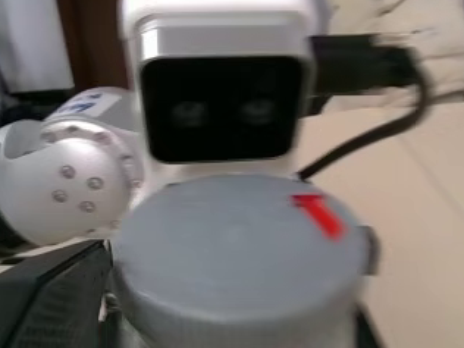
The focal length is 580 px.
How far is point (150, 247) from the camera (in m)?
0.098
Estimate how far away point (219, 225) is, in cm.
10.3
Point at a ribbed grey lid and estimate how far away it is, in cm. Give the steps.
Position in the image: (231, 272)
Endpoints: (118, 267), (366, 267)
Apparent size = 366 - 118 = 248 px
Real size ≈ 4.0 cm
Distance = focal length · real size / apparent size = 580 · 4.0 / 248 = 9.4 cm
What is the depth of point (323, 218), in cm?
10.8
